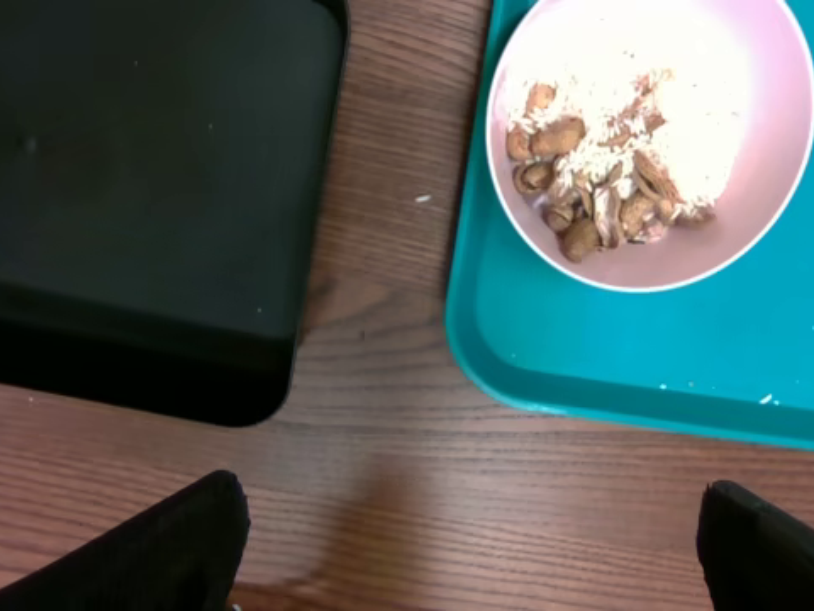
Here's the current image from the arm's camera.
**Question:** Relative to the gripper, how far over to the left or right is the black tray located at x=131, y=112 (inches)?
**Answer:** 5.7 inches to the left

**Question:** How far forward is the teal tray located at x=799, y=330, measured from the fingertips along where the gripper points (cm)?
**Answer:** 16.9 centimeters

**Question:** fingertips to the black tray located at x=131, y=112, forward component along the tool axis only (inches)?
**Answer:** 6.7 inches

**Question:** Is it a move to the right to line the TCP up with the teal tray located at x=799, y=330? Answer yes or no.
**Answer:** yes

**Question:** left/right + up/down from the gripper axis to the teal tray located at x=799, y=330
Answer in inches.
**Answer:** 6.4 inches to the right, then 2.3 inches down

